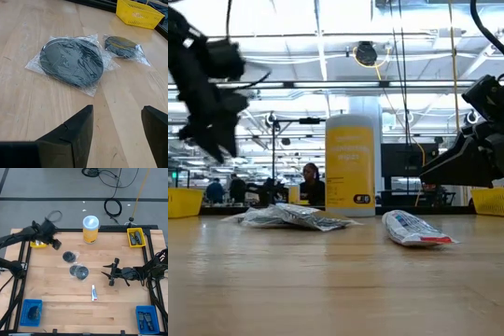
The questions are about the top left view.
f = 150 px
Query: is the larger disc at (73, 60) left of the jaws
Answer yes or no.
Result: Yes
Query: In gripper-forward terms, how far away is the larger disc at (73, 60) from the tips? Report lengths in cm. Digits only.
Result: 12.7
